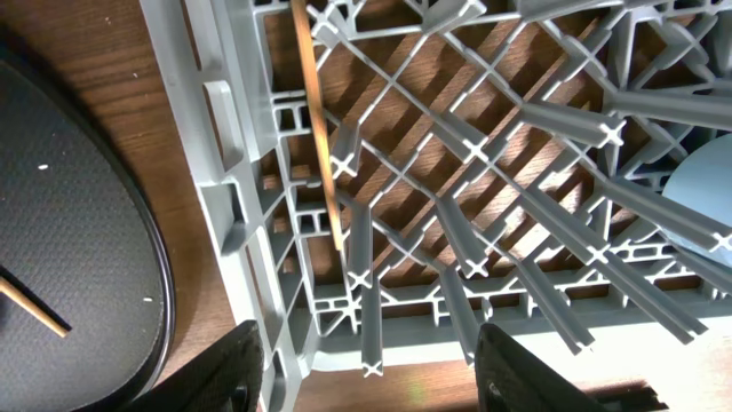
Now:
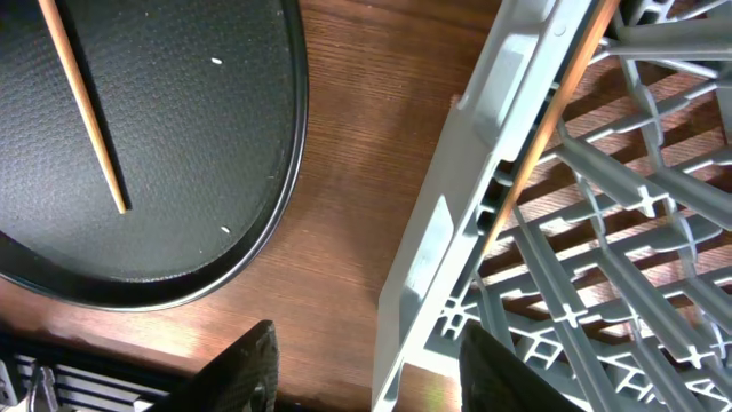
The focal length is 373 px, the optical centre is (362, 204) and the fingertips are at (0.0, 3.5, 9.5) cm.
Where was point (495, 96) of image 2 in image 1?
[228, 130]
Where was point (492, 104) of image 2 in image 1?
[230, 137]
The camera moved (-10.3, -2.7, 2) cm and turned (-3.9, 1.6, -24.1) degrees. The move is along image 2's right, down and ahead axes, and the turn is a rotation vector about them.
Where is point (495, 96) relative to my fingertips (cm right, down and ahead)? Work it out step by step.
Match in image 1: (228, 130)
Lens distortion: small
Corrected for the turn = (228, 130) rotated by (3.9, -1.6, 24.1) degrees = (262, 51)
Parallax in x = 262 - 495 = -233 px
Pixels from centre = 262 - 362 = -100 px
Depth = (focal length * move right - pixels from centre * move ahead) / parallax = (373 * (-10.3) - (-100) * 2) / (-233) = (-3841.9 - (-200)) / (-233) = -3641.9 / (-233) = 15.6 cm
Right of the camera = (x - centre x) * depth / focal length = (495 - 362) * 15.6 / 373 = 5.6 cm
Down from the camera = (y - centre y) * depth / focal length = (96 - 204) * 15.6 / 373 = -4.5 cm
Offset = (right, down, depth) - fingertips = (5.6, -4.5, 15.6) - (0.0, 3.5, 9.5) = (5.6, -8.0, 6.1) cm
Between the fingers? no
